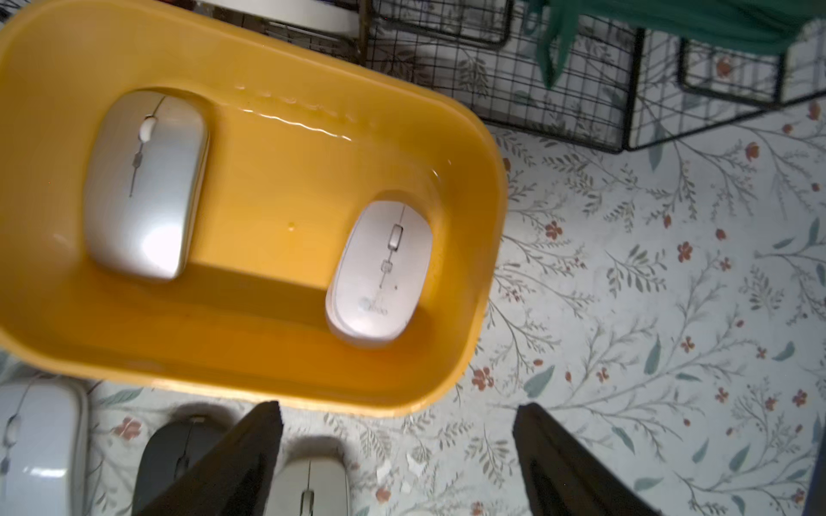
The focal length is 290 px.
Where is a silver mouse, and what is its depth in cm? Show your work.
Position in the image: (142, 188)
Opposite edges: (125, 272), (160, 93)
Size in pixels = √((160 − 125)² + (272 − 93)²) = 182 px
Actual size ≈ 10.5 cm
Distance = focal length × actual size / size in pixels = 290 × 10.5 / 182 = 16.7 cm
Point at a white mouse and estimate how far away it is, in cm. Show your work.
Position in the image: (374, 291)
Opposite edges: (341, 258), (421, 290)
Size in pixels = √((421 − 341)² + (290 − 258)²) = 86 px
Actual size ≈ 5.9 cm
Distance = focal length × actual size / size in pixels = 290 × 5.9 / 86 = 19.9 cm
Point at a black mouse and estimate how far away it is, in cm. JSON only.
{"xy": [185, 439], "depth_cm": 19.5}
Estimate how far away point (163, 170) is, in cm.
17.0
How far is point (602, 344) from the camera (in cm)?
25.8
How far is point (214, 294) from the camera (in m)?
0.20
